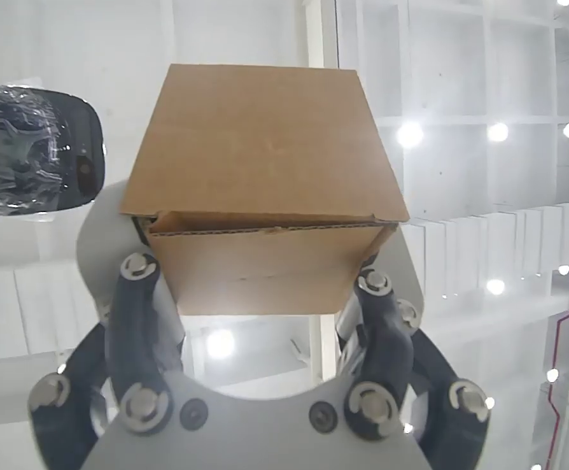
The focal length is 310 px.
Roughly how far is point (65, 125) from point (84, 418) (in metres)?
0.380

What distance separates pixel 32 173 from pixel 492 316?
24.532 ft

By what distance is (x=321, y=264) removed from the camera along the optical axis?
0.107 m

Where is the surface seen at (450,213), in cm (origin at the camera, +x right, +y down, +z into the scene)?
(318.6, -42.7, 605.4)

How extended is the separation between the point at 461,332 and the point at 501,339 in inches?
37.49

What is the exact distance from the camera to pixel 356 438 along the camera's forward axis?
2.57 inches

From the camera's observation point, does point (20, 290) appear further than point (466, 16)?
No

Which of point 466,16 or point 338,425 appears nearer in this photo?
point 338,425

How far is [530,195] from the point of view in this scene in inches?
248.99

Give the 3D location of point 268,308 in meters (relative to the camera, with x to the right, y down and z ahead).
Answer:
(-0.007, 0.031, 0.133)

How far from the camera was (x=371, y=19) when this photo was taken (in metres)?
4.940

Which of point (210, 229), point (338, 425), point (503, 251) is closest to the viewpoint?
point (338, 425)

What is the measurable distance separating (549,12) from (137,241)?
883.3cm

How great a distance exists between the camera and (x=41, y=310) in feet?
11.084

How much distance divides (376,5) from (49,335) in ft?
22.718

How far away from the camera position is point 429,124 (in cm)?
555.9

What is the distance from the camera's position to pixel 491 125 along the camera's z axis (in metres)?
5.893

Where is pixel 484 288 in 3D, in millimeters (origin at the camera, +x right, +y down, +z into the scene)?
(3823, 1013, 6162)

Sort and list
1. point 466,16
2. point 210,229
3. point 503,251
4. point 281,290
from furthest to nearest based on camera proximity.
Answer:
point 503,251 > point 466,16 > point 281,290 > point 210,229

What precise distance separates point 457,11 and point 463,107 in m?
1.686

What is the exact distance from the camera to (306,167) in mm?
97

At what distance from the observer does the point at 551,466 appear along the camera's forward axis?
620.1 centimetres

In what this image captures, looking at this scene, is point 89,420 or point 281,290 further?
point 281,290
